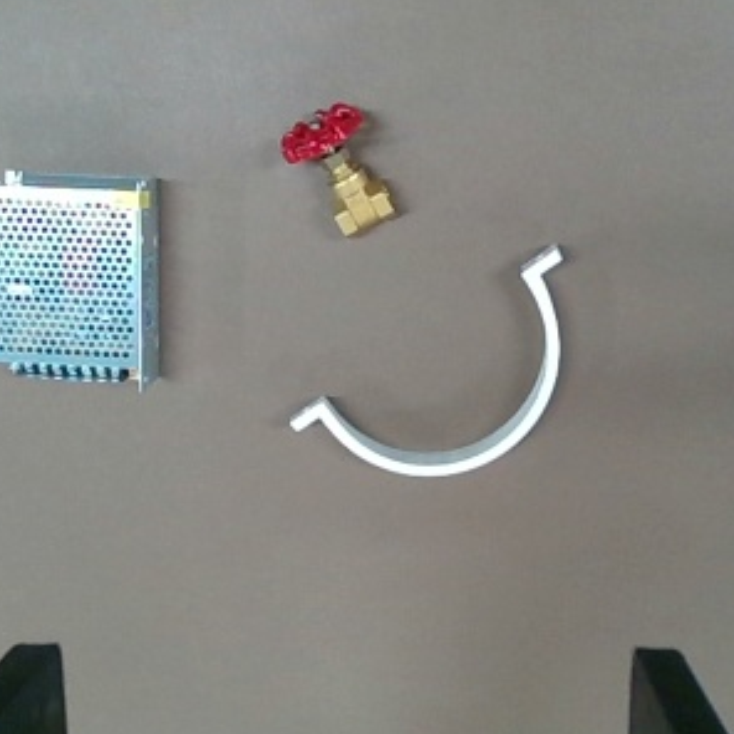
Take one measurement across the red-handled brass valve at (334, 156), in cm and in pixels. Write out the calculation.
Actual size ≈ 7.1 cm
Endpoints: (313, 117), (370, 224)
Apparent size = √((370 - 313)² + (224 - 117)²) = 121 px
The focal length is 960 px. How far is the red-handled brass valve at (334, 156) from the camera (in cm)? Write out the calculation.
Distance = focal length × actual size / apparent size = 960 × 7.1 / 121 = 56.3 cm
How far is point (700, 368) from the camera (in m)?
0.608
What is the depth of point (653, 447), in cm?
62.1
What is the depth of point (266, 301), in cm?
61.3
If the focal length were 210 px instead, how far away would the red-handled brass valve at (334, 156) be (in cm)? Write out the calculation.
Distance = focal length × actual size / apparent size = 210 × 7.1 / 121 = 12.3 cm
